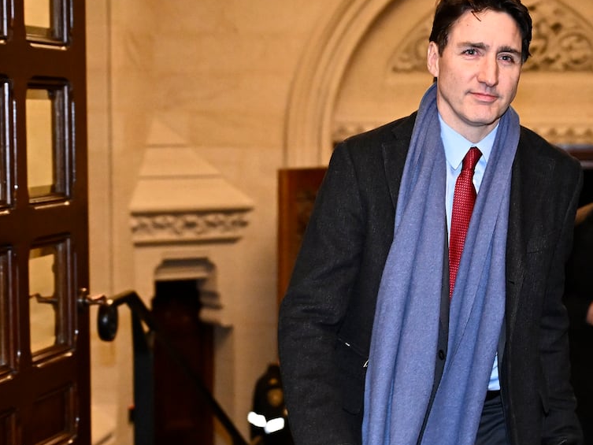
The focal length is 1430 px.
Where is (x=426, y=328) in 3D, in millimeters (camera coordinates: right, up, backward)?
(211, -171, -2314)

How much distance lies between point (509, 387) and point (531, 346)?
83 millimetres

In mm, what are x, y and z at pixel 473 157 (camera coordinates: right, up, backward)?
(302, 110, -2435)

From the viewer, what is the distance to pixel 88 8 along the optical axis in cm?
654

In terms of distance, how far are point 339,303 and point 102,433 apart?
13.6ft

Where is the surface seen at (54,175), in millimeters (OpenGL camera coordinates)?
(-587, 114, -3548)

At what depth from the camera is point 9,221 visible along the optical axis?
325 centimetres

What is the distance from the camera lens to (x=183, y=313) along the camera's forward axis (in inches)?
309

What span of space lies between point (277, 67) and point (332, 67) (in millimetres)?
287

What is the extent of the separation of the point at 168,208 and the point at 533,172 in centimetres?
482

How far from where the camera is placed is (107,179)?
6710 mm

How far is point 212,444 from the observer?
7.81m

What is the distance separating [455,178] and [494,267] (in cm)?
17

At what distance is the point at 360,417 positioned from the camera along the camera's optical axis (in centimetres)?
243

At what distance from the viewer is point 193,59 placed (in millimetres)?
7512

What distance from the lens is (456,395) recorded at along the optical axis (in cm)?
235

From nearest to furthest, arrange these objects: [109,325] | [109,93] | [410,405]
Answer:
[410,405] → [109,325] → [109,93]

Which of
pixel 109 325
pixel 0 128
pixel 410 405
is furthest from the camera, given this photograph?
pixel 109 325

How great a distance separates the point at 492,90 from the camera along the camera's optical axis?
2358 mm

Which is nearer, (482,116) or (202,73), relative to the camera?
(482,116)

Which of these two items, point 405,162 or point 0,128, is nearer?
point 405,162

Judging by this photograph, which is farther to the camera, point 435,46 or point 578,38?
point 578,38

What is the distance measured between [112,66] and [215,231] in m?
1.16
